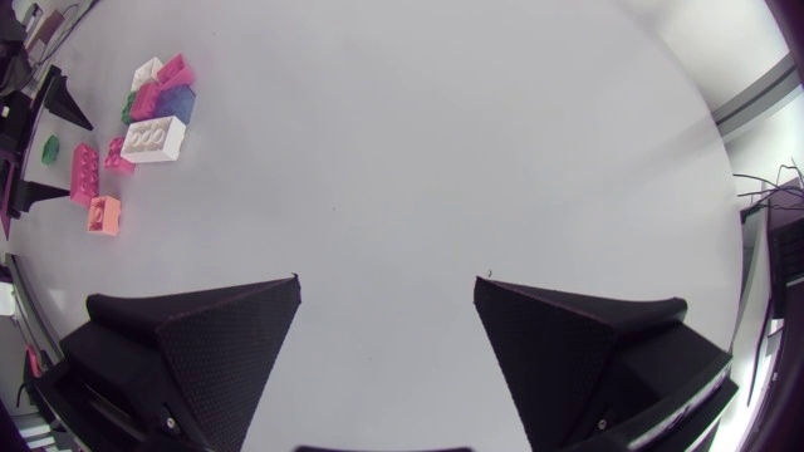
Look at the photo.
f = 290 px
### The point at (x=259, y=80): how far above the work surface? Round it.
Measured up from the work surface, the point at (x=259, y=80) is at 0 centimetres.

